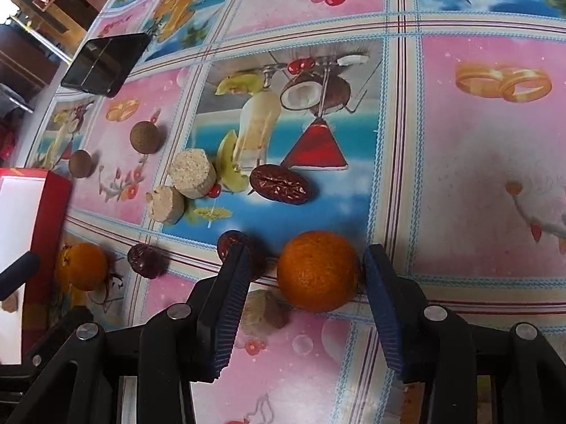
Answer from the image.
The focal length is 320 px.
**What's the dark date near <274, 182>'s width, in mm?**
16 millimeters

**Width across the orange near <318, 266>, please. In mm, please.**
32 millimeters

**Give an estimate of the overall length of the dark date near <274, 182>. In mm, please.**
31 millimeters

**Which is closer to where the photo was taken from, the black phone near <99, 68> or the dark date near <274, 182>?**
the dark date

